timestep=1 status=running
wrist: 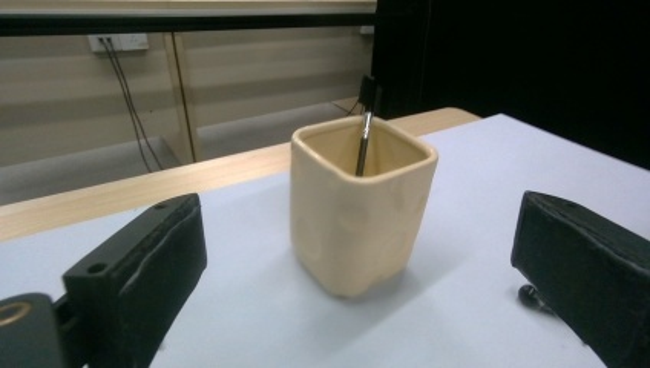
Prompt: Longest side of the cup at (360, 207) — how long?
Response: 136 mm

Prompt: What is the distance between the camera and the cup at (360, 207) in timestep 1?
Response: 194 mm

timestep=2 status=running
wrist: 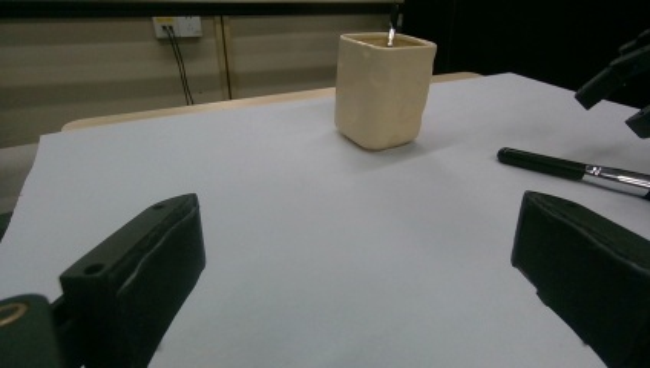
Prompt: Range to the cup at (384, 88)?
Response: 319 mm

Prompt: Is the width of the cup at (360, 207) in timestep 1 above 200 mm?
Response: no

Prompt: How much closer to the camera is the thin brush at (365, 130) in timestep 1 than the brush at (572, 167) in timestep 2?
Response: 70 mm

